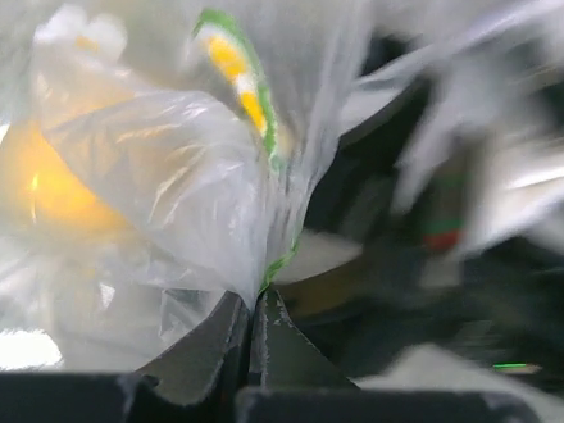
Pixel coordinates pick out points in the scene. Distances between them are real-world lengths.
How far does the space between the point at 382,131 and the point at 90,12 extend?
0.195 metres

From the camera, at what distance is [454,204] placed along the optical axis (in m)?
0.151

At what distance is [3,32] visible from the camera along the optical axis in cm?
28.1

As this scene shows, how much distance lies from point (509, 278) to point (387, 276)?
48 mm

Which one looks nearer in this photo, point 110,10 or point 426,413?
point 426,413

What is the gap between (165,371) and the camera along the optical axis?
8.1cm

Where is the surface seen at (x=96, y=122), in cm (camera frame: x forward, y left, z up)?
(23.5, 8.7, 4.2)

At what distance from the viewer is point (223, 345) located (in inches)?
3.77

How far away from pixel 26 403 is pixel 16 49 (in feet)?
0.988

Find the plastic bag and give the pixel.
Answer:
(164,164)

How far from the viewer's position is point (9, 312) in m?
0.280

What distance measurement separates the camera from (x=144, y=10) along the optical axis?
0.297m

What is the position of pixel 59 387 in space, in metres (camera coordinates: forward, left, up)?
(0.034, 0.016, -0.012)

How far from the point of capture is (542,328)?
0.538ft

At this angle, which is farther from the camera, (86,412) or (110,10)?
(110,10)

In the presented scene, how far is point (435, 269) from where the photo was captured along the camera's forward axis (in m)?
0.147

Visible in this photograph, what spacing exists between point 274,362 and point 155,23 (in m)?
0.262
